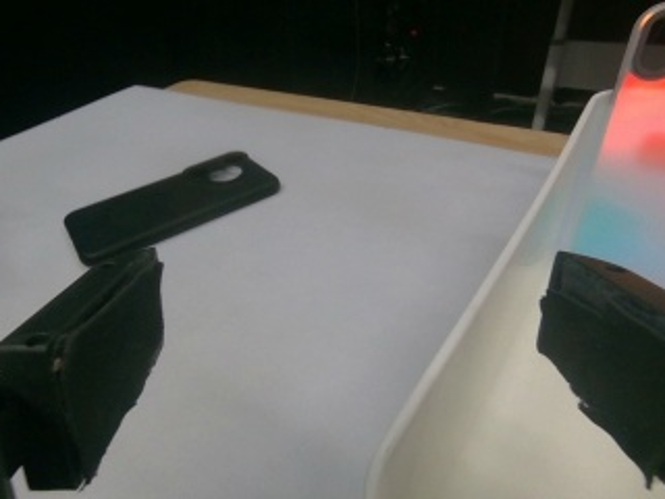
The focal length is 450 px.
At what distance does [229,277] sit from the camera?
0.292 metres

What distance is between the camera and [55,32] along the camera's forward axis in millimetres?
1081

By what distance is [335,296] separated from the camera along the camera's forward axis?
0.274 m

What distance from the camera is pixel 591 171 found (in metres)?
0.260

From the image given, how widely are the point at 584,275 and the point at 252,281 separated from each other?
22.6 cm

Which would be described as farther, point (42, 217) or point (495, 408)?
point (42, 217)

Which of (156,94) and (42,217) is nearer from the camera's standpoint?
(42,217)

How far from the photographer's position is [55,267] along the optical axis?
1.016 feet

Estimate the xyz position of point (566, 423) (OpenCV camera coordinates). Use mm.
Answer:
(101, 76, 202)

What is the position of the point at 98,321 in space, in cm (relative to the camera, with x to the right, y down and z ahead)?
(-3.6, 1.1, 6.7)

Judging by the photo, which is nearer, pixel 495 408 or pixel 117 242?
pixel 495 408

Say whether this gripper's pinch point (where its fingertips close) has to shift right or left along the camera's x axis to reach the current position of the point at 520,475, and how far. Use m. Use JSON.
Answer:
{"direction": "right", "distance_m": 0.074}

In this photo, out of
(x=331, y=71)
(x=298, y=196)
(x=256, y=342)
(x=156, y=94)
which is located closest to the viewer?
(x=256, y=342)

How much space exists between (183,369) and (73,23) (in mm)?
1254

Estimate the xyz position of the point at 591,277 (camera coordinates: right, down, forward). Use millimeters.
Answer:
(46, 5, 84)

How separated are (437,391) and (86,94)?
1379 millimetres

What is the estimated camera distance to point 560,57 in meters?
1.495

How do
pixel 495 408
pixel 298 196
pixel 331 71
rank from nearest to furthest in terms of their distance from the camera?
1. pixel 495 408
2. pixel 298 196
3. pixel 331 71

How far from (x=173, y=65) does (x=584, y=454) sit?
1.607 meters

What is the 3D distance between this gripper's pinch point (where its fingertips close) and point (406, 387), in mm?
129

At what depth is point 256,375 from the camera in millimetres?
230

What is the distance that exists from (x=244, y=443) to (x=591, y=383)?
0.523 ft

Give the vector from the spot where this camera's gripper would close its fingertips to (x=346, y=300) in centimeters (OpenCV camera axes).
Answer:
(0.6, 2.4, 15.8)

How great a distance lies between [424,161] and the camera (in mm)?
405

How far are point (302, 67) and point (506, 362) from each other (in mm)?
1521

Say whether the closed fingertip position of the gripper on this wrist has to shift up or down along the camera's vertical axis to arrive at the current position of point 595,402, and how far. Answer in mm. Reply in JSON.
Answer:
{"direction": "down", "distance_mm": 21}

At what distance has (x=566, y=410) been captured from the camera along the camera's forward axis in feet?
0.679
